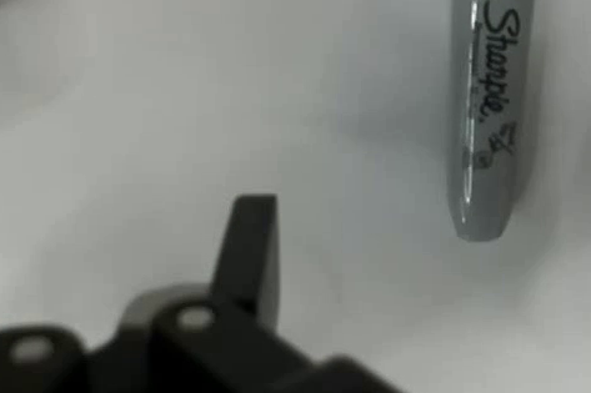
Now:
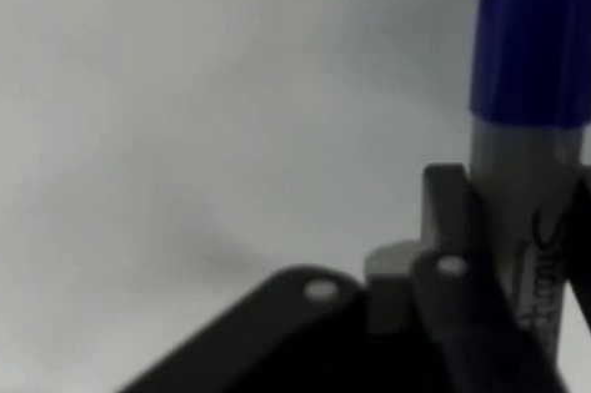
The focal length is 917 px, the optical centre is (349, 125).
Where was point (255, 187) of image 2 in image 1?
[383, 158]
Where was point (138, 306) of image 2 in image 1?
hidden
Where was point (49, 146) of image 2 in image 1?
[187, 101]
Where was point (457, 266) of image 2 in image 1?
on the gripper
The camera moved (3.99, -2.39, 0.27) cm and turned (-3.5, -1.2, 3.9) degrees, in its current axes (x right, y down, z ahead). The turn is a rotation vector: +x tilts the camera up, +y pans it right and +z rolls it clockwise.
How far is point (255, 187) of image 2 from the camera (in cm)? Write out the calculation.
Same point in image 1: (383, 158)
Lens distortion: small
With the camera's turn undone = (383, 158) rotated by (3.5, 1.2, -3.9) degrees = (402, 99)
Disparity in x = 402 - 255 = 147 px
Pixels from centre = 402 - 349 = 53 px
Depth = (focal length * move right - pixels from centre * move ahead) / disparity = (917 * 3.99 - 53 * 0.27) / 147 = (3658.83 - 14.31) / 147 = 3644.52 / 147 = 24.8 cm
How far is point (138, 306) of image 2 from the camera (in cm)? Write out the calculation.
Same point in image 1: hidden, so can't triangulate
Depth by eye: about 26.4 cm
